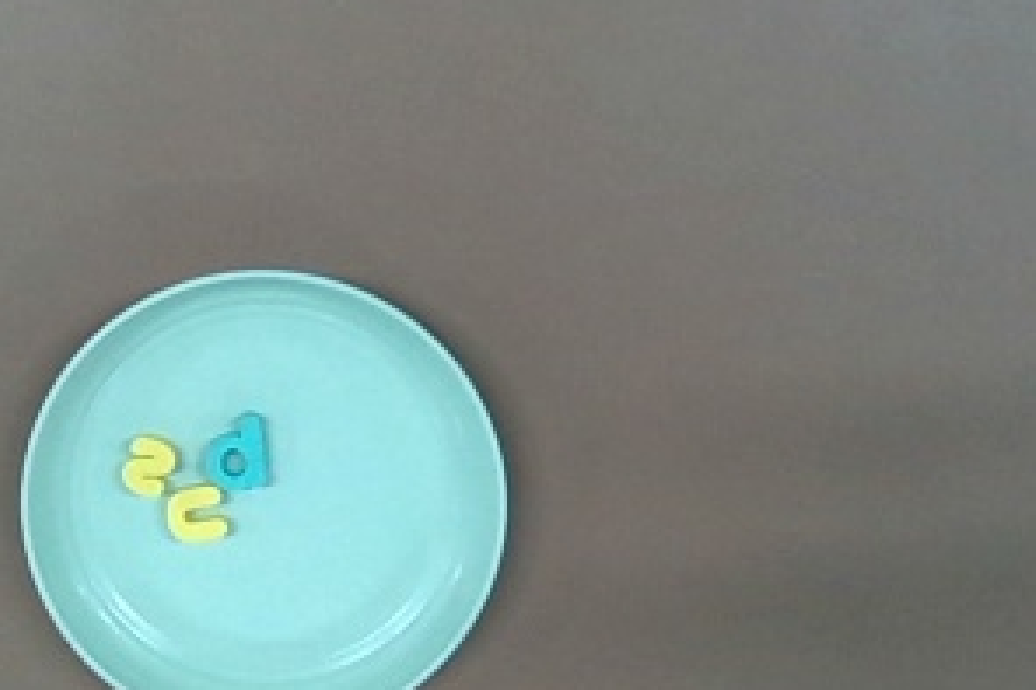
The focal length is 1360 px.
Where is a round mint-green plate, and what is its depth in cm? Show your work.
Pixel: (344, 579)
Opposite edges: (22, 504), (505, 504)
Size in pixels = 505 − 22 = 483 px
Actual size ≈ 19.8 cm
Distance = focal length × actual size ÷ size in pixels = 1360 × 19.8 ÷ 483 = 55.8 cm
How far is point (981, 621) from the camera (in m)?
0.594
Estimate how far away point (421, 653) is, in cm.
57.3
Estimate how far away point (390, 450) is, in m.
0.570
